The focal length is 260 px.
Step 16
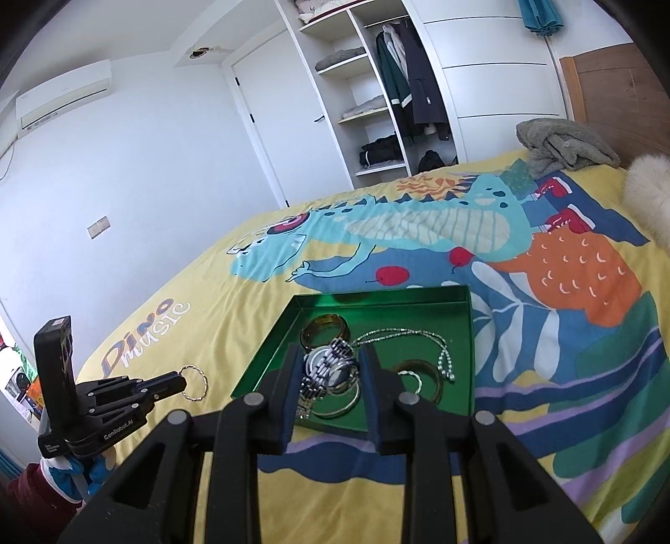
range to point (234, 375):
0.389 m
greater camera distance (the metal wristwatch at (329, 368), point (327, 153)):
Point (327, 153)
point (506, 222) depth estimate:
0.463 m
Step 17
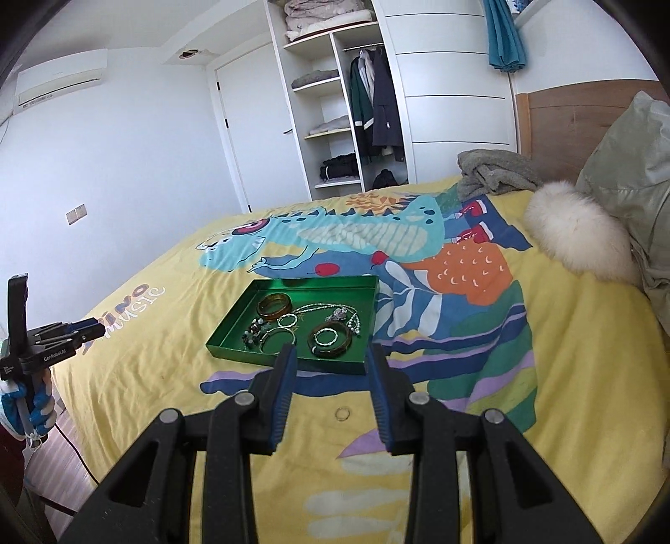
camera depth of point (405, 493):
0.195 m
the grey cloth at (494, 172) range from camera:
0.625 m
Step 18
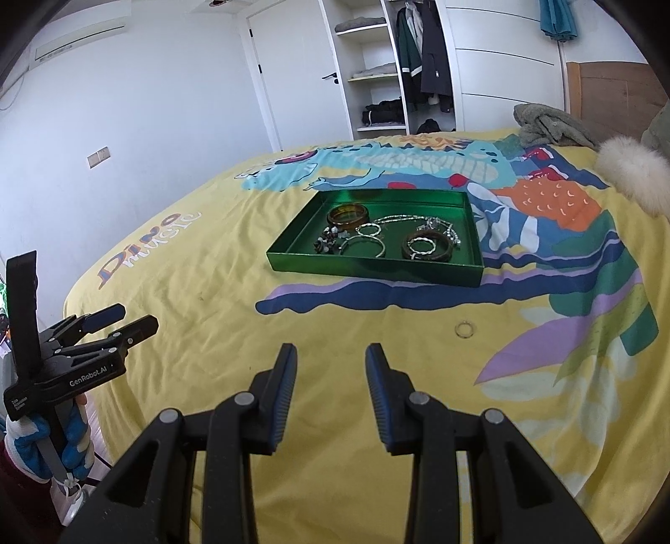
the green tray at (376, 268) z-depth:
0.320 m
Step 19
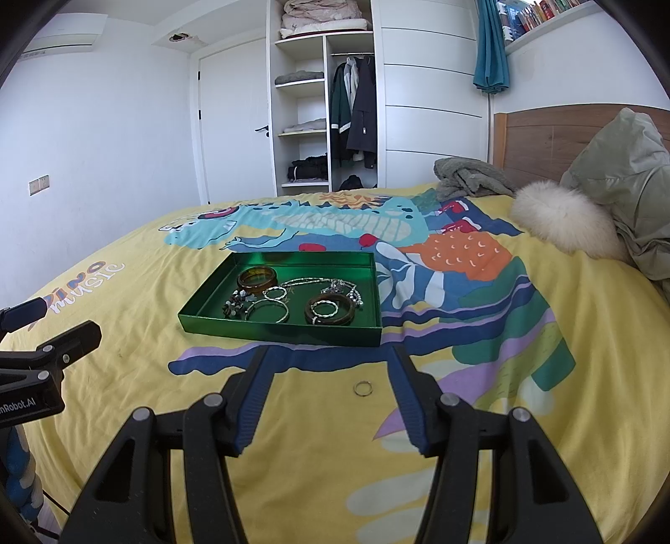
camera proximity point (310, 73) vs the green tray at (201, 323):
The green tray at (201, 323)
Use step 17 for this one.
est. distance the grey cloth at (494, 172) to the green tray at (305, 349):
0.740 m
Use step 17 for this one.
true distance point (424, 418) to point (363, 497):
0.236 m
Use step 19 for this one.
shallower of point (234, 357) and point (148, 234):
Point (234, 357)
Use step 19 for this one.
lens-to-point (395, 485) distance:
0.163 m
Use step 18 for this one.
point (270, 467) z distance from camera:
0.178 m
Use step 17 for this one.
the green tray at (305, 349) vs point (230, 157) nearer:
The green tray at (305, 349)
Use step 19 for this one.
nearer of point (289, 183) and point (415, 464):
Point (415, 464)
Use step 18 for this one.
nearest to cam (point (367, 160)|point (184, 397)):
Point (184, 397)
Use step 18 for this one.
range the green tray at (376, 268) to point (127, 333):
0.283 m
